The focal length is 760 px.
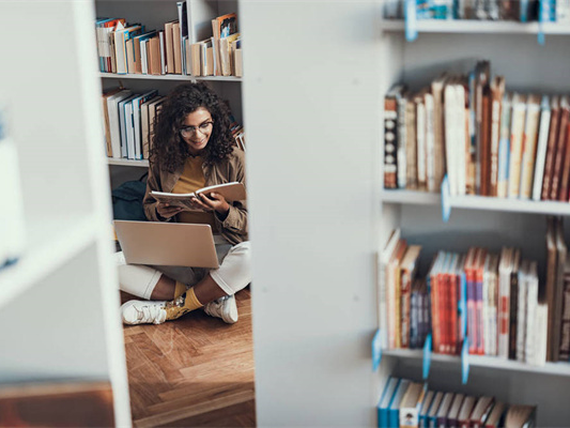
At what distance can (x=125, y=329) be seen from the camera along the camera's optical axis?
10.6ft

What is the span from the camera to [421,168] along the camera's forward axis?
1.89 meters

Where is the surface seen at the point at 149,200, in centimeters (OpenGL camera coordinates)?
(-62, 6, -346)

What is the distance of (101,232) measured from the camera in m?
1.04

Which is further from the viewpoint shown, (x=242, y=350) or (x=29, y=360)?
(x=242, y=350)

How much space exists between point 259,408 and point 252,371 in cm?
58

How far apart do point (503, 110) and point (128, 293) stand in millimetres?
2234

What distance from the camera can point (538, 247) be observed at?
2095mm

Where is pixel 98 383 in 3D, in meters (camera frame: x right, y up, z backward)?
(-0.27, -0.25, -1.11)

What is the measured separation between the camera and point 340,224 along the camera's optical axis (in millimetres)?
1963

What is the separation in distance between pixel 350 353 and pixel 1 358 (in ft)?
3.79

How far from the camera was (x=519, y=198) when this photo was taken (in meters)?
1.85

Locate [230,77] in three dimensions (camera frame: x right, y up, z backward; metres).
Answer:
(-0.25, 0.64, -3.56)

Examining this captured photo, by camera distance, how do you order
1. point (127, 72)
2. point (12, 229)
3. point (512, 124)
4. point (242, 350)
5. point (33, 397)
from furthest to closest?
point (127, 72) > point (242, 350) > point (512, 124) > point (33, 397) > point (12, 229)

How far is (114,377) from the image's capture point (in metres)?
1.12

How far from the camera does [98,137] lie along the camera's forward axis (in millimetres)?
1037

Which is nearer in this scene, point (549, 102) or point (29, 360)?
point (29, 360)

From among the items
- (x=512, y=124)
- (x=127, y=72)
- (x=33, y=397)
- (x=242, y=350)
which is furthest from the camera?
(x=127, y=72)

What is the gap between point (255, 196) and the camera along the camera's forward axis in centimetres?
202

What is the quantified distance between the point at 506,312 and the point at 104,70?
2.60 m

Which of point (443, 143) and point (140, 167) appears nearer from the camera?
point (443, 143)

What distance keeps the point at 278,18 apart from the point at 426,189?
557mm

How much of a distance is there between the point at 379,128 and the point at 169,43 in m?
2.05
